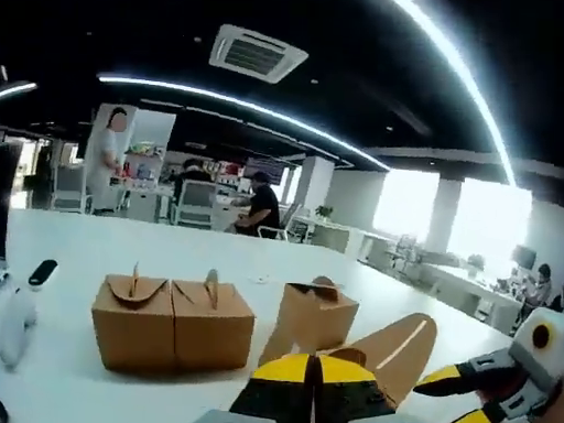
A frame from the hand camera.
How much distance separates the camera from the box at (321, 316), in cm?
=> 30.9 cm, roughly.
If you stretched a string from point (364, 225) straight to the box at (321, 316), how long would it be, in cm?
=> Just about 499.0 cm.
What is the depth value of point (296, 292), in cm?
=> It's 35.9 cm away.
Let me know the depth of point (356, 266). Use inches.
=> About 41.7 in.
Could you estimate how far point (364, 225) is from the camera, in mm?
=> 4972 mm.
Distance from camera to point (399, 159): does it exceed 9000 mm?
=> No
